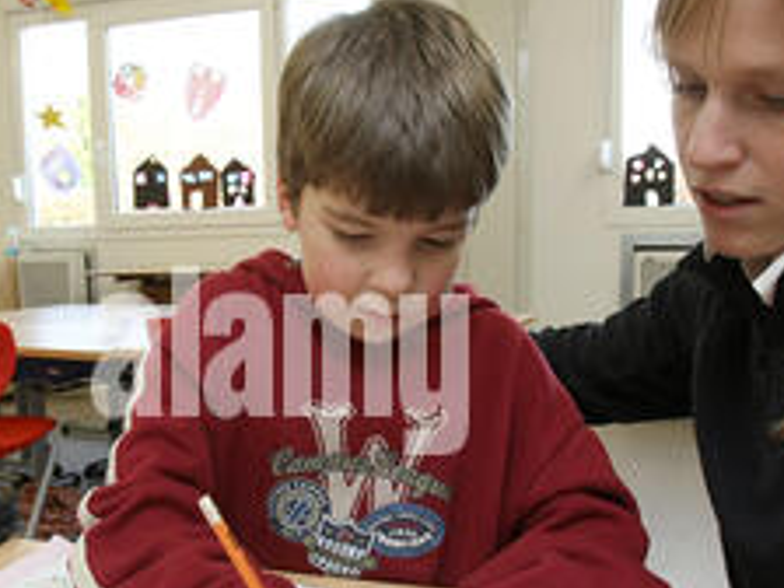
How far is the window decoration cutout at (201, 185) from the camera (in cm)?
528.9
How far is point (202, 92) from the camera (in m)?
5.223
